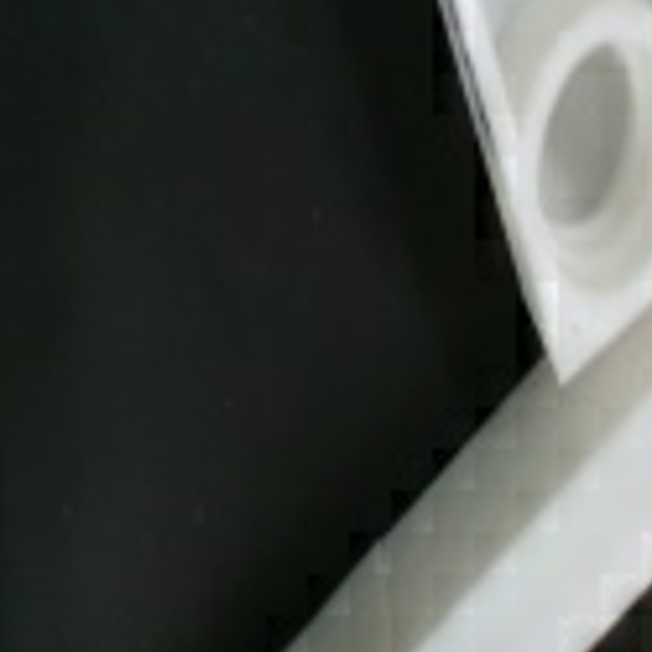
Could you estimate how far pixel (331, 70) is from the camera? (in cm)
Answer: 16.3 centimetres
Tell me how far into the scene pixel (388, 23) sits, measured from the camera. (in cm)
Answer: 16.2 centimetres
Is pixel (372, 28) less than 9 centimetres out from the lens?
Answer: Nope
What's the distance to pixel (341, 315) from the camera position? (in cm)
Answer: 17.3 centimetres
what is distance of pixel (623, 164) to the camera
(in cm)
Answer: 15.8 centimetres
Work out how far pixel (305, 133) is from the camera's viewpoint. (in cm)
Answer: 16.6 centimetres
